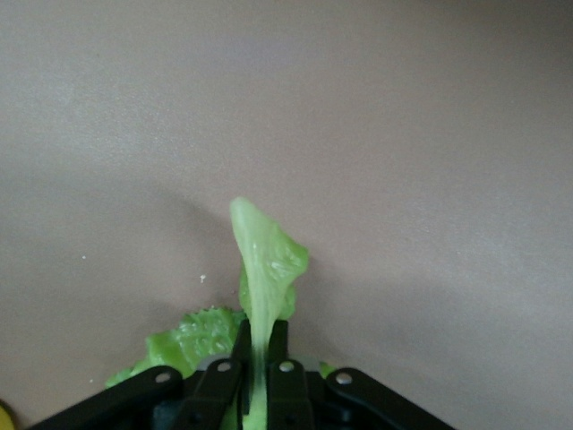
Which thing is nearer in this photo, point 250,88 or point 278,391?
point 278,391

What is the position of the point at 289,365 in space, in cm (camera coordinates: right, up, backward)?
(0.0, -5.1, -11.8)

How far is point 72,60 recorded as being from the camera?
6.76 inches

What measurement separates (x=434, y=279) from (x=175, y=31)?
0.598 ft

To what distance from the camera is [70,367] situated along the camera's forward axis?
168mm

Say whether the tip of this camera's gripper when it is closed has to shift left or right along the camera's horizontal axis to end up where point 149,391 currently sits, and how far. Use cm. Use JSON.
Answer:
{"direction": "left", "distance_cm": 3.1}

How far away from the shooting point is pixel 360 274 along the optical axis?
0.17m

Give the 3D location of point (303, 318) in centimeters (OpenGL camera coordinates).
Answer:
(0.7, -5.1, -17.3)

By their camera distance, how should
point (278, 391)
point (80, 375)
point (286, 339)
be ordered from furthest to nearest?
point (80, 375), point (286, 339), point (278, 391)

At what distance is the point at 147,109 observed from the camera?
6.79 inches

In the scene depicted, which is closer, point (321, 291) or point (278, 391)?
point (278, 391)

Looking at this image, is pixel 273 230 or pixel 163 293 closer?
pixel 273 230

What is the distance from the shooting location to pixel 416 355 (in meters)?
0.17

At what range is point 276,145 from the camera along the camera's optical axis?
0.572 ft

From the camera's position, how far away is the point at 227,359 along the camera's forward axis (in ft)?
0.40

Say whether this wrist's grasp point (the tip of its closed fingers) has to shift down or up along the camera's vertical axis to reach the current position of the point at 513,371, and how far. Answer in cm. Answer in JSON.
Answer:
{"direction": "down", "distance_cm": 2.0}

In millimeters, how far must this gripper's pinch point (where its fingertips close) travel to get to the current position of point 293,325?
17

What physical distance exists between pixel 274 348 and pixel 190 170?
0.308 ft

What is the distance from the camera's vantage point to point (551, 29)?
18.1cm

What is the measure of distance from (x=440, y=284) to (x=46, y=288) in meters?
0.20

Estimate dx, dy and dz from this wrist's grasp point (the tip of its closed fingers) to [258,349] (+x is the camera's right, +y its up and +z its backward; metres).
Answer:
(-0.001, 0.007, 0.027)

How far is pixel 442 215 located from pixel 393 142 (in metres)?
0.04

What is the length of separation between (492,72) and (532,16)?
0.120 feet

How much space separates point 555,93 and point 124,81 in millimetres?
223

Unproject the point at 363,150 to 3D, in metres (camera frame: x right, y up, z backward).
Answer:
(0.038, 0.033, -0.176)

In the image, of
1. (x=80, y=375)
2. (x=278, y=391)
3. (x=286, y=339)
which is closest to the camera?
(x=278, y=391)

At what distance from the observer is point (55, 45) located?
0.563 feet
